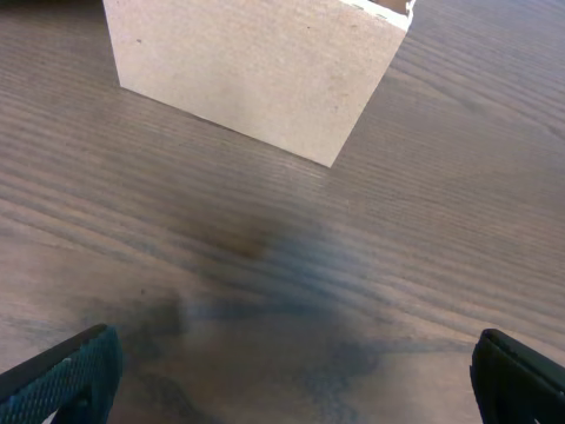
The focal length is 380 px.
Query: How much further from the lens than pixel [211, 38] is pixel [480, 224], in cm?
Result: 6.0 cm
Query: How much greater is the camera distance to pixel [75, 171] than to pixel [210, 403], in cm?
Result: 3.5 cm
Query: Could you estimate how far pixel [141, 54] is from the camera, in cm?
Result: 20.0 cm
Query: Find the distance between pixel [405, 181] and the camera. [cm]
Result: 24.1 cm
Query: Tell me the distance from the camera to pixel [256, 183]. [cm]
Result: 21.7 cm
Query: Measure pixel [405, 181] to pixel [211, 38], straight line. [cm]
Result: 14.2 cm
Query: Could you work out the distance between pixel [210, 403] and pixel [256, 183], in cm?
Result: 11.3 cm
